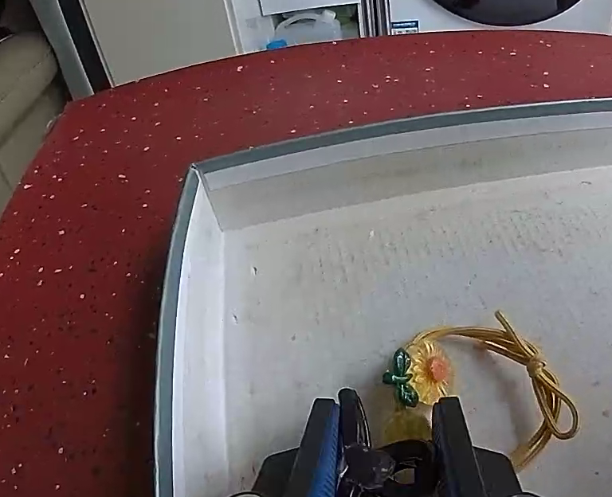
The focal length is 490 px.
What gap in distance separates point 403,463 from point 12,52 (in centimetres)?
93.7

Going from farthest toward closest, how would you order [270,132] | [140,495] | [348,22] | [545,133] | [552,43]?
[348,22]
[552,43]
[270,132]
[545,133]
[140,495]

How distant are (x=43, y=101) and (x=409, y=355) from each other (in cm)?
91.8

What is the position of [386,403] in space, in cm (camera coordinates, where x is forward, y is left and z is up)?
(13.7, -2.3, -4.5)

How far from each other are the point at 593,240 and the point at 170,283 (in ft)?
0.488

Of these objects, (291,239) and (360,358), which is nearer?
(360,358)

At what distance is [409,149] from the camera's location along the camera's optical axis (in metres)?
0.180

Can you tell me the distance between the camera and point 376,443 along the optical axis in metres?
0.127

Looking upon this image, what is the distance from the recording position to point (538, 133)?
176mm

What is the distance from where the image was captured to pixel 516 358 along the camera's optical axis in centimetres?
13.0

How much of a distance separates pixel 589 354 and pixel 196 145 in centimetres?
21.4

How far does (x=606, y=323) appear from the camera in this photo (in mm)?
138

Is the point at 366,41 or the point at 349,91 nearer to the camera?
the point at 349,91

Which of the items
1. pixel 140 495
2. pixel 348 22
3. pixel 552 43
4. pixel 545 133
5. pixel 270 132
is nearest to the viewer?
pixel 140 495

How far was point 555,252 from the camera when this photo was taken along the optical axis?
6.33 inches

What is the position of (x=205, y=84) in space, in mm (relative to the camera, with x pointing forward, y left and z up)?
(305, 67, 106)

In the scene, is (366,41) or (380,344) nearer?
(380,344)

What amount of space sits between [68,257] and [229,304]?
101 mm

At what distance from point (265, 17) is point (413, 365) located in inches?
43.77

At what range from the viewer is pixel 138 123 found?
0.956ft

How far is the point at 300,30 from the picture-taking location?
1.085 meters

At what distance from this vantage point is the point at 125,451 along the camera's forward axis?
14.9 cm

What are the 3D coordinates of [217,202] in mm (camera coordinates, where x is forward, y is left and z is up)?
(188, 34, 18)
